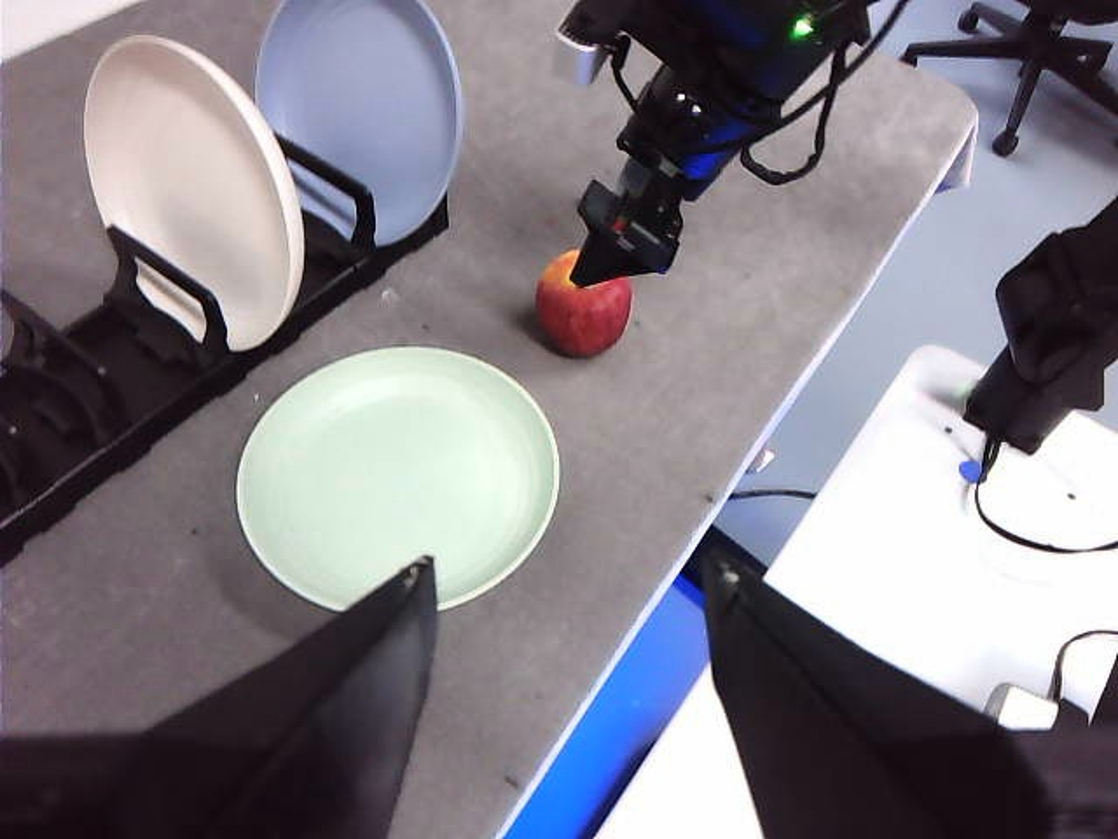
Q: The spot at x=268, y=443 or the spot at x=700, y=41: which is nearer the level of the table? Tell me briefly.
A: The one that's lower is the spot at x=268, y=443.
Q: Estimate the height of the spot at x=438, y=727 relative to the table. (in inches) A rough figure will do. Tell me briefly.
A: Measured up from the table, the spot at x=438, y=727 is at 0 inches.
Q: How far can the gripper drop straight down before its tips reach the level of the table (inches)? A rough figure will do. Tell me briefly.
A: The fingertips are 14 inches off the table.
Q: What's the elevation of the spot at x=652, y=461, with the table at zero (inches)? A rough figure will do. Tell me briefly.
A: The spot at x=652, y=461 is 0 inches above the table.
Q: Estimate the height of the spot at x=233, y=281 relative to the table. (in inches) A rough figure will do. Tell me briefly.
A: Relative to the table, the height of the spot at x=233, y=281 is 2 inches.
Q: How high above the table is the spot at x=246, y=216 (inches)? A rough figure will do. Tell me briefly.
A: Measured up from the table, the spot at x=246, y=216 is at 4 inches.
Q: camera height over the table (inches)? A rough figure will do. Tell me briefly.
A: The camera is 18 inches above the table.
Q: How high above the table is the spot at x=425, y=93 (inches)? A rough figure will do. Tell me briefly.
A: The spot at x=425, y=93 is 4 inches above the table.
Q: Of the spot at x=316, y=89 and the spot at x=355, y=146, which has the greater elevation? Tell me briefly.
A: Of the spot at x=316, y=89 and the spot at x=355, y=146, the spot at x=316, y=89 is higher.
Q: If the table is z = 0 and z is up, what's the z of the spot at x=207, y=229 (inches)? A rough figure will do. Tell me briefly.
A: Measured up from the table, the spot at x=207, y=229 is at 3 inches.
